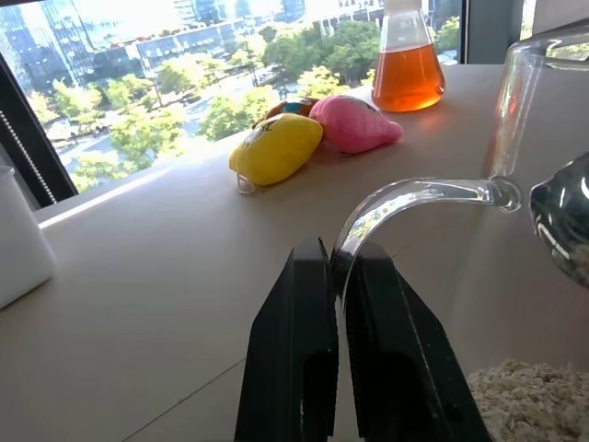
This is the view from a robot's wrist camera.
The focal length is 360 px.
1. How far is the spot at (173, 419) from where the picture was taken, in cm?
16.9 centimetres.
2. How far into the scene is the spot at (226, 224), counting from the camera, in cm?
33.1 centimetres.
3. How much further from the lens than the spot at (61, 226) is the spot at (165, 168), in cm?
9.3 centimetres.
